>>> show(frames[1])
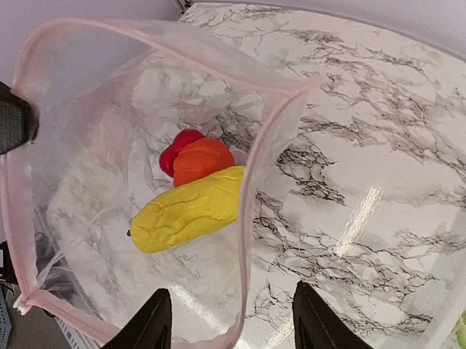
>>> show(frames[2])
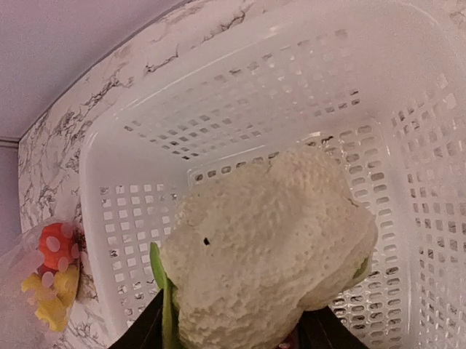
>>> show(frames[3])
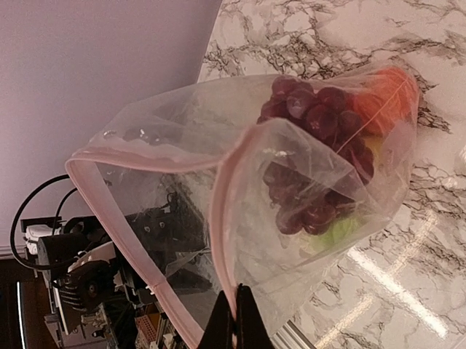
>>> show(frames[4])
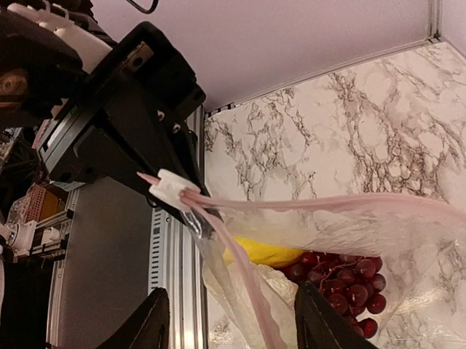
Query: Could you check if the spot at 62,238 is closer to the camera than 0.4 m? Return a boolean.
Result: False
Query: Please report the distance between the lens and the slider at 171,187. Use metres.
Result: About 0.109 m
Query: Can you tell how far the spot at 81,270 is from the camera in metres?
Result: About 0.579 m
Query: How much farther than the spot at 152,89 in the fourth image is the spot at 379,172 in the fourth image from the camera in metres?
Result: About 0.237 m
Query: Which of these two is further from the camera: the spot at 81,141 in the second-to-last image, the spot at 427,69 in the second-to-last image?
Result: The spot at 81,141 in the second-to-last image
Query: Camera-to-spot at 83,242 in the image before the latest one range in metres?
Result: About 0.264 m
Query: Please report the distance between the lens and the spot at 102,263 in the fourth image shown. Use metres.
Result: About 0.557 m
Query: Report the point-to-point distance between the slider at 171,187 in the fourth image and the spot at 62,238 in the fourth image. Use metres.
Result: About 0.823 m
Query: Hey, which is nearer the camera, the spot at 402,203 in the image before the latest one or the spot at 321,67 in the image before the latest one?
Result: The spot at 402,203 in the image before the latest one
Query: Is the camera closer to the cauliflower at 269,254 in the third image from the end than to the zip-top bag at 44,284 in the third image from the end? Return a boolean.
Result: True
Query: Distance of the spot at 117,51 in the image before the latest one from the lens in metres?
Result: About 0.531 m
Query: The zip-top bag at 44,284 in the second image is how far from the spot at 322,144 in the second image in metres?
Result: About 0.433 m
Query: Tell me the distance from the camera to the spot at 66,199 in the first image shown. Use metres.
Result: About 0.506 m
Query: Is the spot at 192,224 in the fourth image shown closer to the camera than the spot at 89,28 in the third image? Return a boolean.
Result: True
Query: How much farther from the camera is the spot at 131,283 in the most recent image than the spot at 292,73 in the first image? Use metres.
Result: 0.111 m
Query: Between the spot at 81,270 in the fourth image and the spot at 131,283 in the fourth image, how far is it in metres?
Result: About 0.215 m
